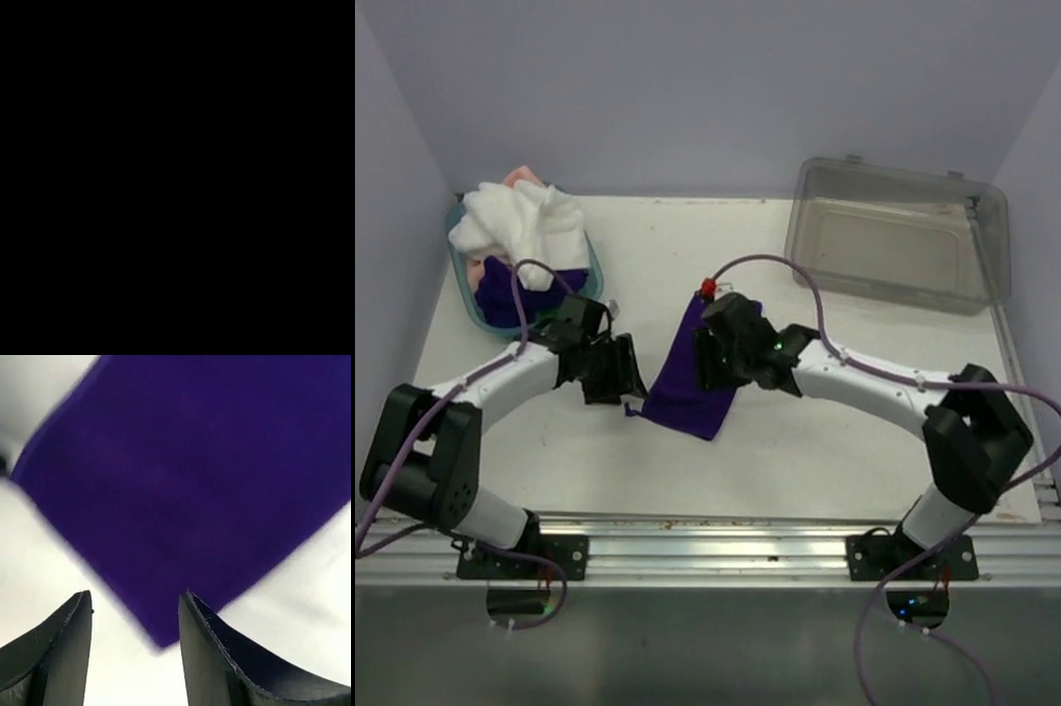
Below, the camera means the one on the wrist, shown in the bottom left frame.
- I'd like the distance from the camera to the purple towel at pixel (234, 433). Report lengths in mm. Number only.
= 206
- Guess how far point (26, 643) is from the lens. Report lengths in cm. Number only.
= 9.1
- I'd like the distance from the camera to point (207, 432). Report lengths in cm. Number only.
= 20.9
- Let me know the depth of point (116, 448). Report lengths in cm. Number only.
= 22.2
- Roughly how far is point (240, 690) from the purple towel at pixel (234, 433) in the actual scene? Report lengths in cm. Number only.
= 15.9
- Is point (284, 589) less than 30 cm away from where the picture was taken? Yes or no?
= yes
